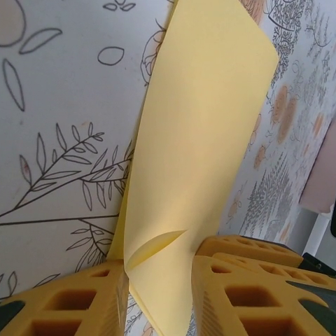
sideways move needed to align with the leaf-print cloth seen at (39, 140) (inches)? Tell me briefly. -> Estimate: 1.0 in left.
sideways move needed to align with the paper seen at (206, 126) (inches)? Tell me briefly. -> Estimate: 0.8 in right.
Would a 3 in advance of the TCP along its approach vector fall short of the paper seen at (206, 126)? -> no
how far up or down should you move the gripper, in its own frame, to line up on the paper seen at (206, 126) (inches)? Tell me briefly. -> 1.5 in up relative to the gripper axis.
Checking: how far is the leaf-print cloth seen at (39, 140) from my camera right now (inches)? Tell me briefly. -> About 2.3 in.
